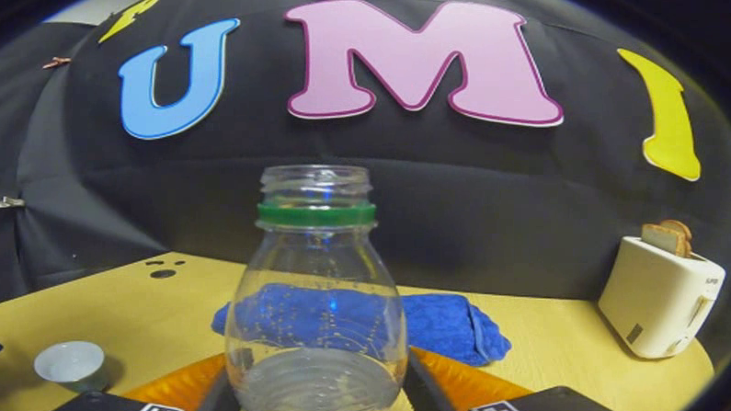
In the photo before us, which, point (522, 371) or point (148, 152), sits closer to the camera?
point (522, 371)

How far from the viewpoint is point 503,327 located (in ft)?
1.009

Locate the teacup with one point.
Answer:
(70,361)

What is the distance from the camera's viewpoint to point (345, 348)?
75 millimetres

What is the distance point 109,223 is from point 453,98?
2.620ft

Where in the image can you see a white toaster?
(659, 296)

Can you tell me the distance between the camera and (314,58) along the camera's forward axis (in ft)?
1.151

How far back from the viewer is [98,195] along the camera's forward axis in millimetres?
445

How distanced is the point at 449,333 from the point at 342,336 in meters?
0.256

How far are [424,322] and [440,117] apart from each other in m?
0.305

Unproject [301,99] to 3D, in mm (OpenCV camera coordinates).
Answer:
(-87, -186, 381)

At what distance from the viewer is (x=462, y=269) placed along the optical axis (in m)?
0.430

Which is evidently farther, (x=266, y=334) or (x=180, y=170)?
(x=180, y=170)

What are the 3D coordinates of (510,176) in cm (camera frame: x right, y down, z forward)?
(21.2, -5.9, 35.9)

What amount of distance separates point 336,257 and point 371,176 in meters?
0.332

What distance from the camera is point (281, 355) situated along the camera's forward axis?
2.80 inches

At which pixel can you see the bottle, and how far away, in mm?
[314, 277], 79 mm

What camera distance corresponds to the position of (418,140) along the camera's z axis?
0.375m

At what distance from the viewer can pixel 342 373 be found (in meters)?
0.072

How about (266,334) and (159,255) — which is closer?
(266,334)
